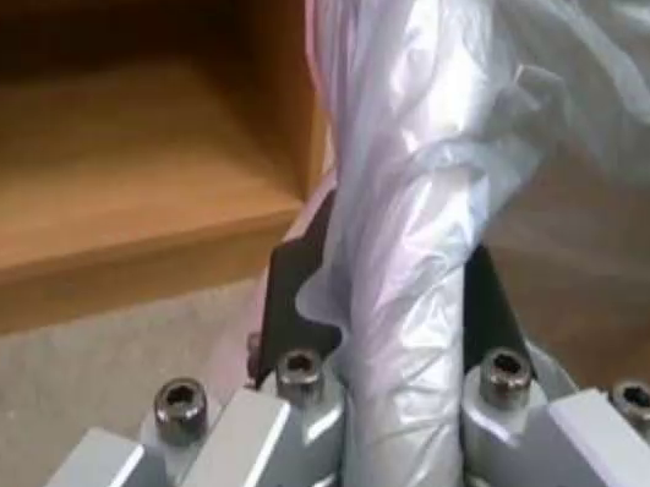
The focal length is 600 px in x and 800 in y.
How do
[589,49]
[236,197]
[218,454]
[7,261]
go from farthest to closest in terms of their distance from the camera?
[236,197] → [7,261] → [589,49] → [218,454]

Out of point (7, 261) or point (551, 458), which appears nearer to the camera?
point (551, 458)

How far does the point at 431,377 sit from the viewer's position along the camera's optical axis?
9.5 cm

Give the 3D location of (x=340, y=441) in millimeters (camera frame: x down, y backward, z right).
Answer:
(24, -100, 3)

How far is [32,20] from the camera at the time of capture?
62.7 cm

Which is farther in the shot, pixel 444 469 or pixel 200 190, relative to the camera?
pixel 200 190

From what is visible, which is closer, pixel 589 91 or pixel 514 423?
pixel 514 423

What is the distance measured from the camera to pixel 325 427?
0.315 feet

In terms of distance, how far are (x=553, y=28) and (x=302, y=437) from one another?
0.251ft

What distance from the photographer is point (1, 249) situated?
0.441 meters

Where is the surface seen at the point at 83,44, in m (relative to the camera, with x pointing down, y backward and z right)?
(-0.154, -0.608, -0.249)

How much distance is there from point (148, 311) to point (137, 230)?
0.064 metres

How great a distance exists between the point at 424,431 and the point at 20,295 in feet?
1.462

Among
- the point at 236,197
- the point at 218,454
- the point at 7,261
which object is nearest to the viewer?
the point at 218,454

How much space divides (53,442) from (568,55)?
419 mm

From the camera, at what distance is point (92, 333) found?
0.488 m

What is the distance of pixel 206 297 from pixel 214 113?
5.30 inches

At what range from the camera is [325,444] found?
3.81 inches

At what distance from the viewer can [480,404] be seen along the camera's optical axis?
0.096 meters

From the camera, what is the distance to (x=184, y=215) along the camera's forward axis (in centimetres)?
48.3

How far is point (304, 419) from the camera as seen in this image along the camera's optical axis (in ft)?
0.319

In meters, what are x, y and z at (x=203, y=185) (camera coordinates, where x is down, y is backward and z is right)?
(-0.037, -0.505, -0.103)

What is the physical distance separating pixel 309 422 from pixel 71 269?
417 mm
